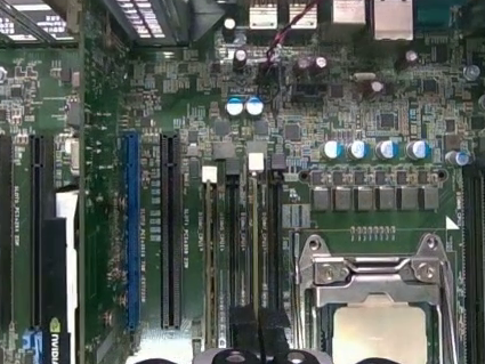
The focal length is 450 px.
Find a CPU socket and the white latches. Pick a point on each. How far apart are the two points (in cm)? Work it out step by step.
CPU socket: at (378, 324), depth ≈ 20.7 cm
White latches: at (255, 162), depth ≈ 19.8 cm
Difference in the image plane ≈ 9.4 cm
Depth difference = 20.7 − 19.8 = 0.9 cm
Total distance = √(difference in the image plane² + depth difference²) = √(9.4² + 0.9²) = 9.4 cm
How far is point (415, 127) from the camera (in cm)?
21.8
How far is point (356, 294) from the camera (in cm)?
20.9
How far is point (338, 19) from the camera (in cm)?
19.2
